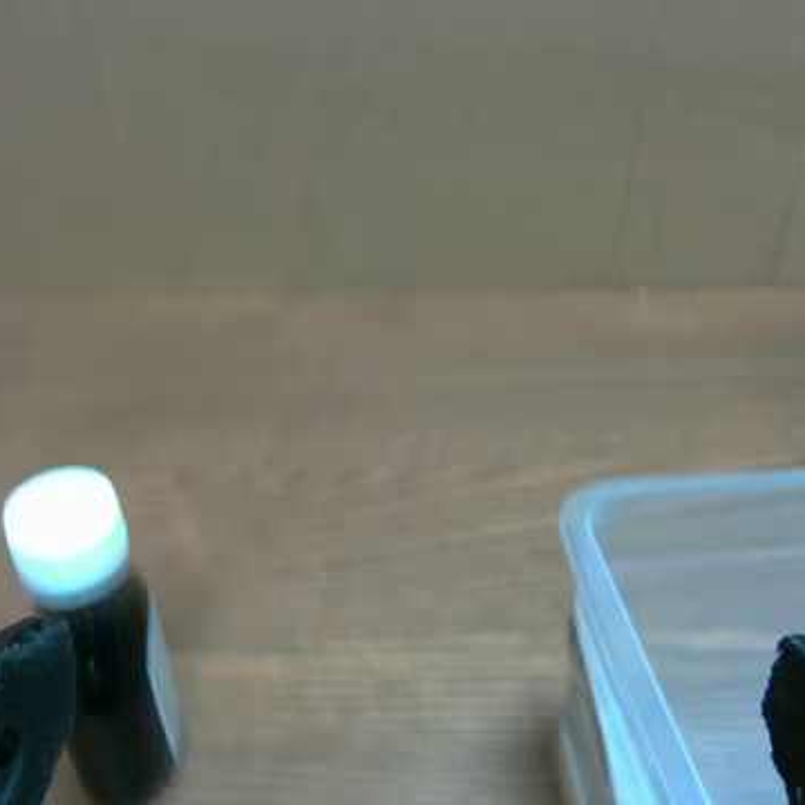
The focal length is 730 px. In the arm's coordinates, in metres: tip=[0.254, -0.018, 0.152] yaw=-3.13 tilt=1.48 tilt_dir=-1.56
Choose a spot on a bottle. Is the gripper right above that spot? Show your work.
Bottle: pixel (65, 528)
Where the gripper would land: below the image
Gap right in the image ≈ -0.094 m
Gap up in the image ≈ 0.085 m
Image right, in the arm's axes = (cos(yaw), sin(yaw)) = (cos(-3.13), sin(-3.13)) = (-1.000, -0.012)
Image up, in the arm's axes = (-sin(yaw), cos(yaw)) = (0.012, -1.000)
Move = gap right × image right + gap up × image up = -0.094 × (-1.000, -0.012) + 0.085 × (0.012, -1.000) = (0.095, -0.084) m
Target = tip + move = (0.254, -0.018) + (0.095, -0.084) = (0.349, -0.102) m
Distance to move = √(0.095² + (-0.084)²) = 0.127 m
Lined up (within 0.02 m)? 0.127 ≥ 0.02, so no
